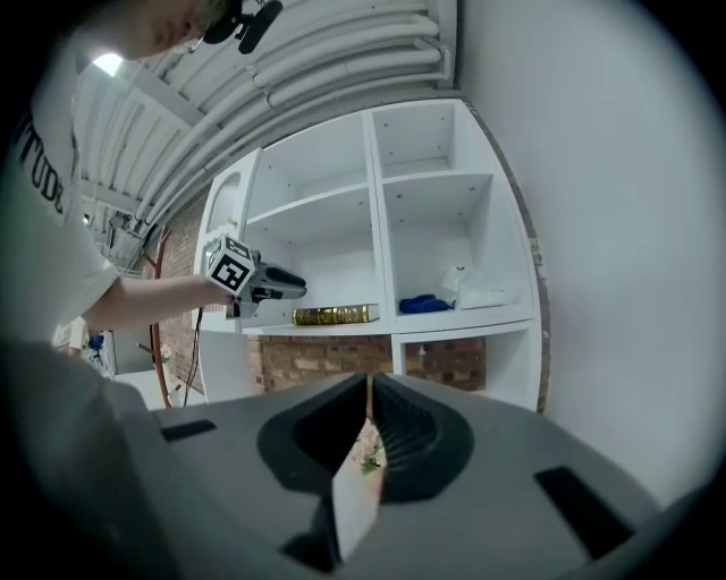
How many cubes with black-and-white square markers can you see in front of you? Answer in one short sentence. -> There is one marker cube in view.
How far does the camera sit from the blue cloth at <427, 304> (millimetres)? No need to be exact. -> I'd say 354 millimetres.
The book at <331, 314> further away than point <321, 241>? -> no
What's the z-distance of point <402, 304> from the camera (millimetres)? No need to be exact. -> Maybe 453 millimetres.
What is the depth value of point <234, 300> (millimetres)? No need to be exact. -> The depth is 289 millimetres.
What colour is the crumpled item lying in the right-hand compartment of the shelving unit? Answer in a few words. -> Dark blue
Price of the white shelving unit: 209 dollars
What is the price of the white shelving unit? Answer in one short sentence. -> The white shelving unit costs 209 dollars.
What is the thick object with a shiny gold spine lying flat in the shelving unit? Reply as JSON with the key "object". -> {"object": "book"}
